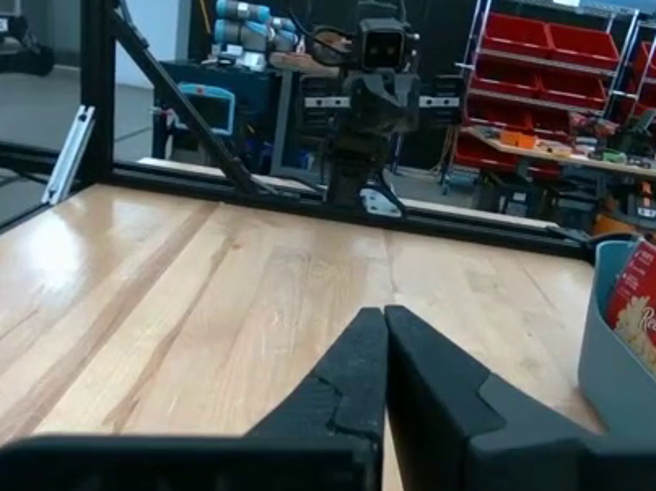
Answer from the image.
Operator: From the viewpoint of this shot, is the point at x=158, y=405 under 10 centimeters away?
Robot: nope
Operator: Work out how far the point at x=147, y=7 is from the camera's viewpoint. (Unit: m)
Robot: about 4.117 meters
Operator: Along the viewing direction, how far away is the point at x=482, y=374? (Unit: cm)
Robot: about 7.4 centimeters
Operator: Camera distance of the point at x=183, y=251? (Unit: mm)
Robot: about 566 millimeters
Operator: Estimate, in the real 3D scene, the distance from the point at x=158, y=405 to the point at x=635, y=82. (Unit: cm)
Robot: about 412.2 centimeters
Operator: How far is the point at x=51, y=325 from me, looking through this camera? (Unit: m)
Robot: about 0.404 meters
